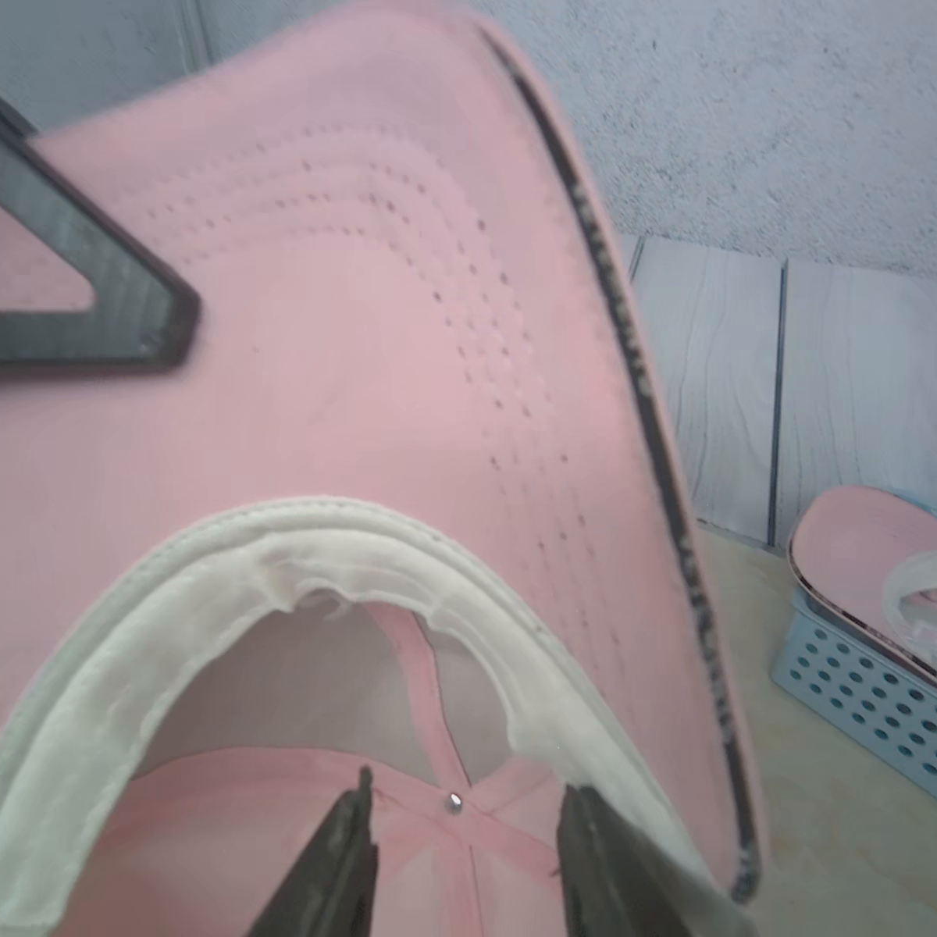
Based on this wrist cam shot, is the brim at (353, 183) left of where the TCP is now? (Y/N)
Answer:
Y
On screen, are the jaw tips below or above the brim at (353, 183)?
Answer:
below
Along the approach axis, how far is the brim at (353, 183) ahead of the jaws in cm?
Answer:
3.8 centimetres
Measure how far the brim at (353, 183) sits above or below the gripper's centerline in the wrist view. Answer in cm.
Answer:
9.3 centimetres up
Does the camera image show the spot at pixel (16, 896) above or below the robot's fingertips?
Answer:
below
